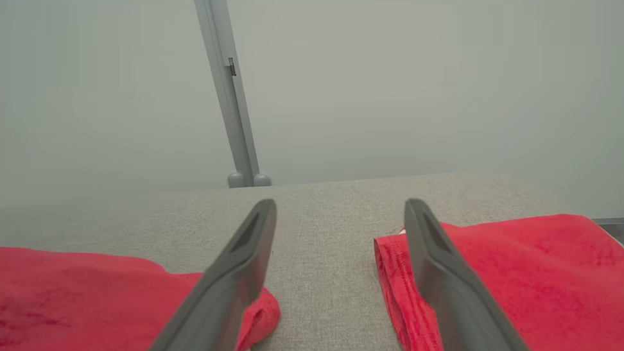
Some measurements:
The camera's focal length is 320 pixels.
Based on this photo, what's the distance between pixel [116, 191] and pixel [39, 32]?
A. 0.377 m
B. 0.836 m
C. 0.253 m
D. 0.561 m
A. 0.377 m
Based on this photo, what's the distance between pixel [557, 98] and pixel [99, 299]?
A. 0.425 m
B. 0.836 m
B. 0.836 m
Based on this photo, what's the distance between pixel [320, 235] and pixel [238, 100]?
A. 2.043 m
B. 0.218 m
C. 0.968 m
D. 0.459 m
D. 0.459 m
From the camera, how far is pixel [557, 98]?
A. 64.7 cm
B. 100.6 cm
A. 64.7 cm
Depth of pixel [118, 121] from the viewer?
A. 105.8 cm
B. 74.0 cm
B. 74.0 cm
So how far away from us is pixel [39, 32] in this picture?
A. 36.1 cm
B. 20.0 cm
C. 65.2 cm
C. 65.2 cm
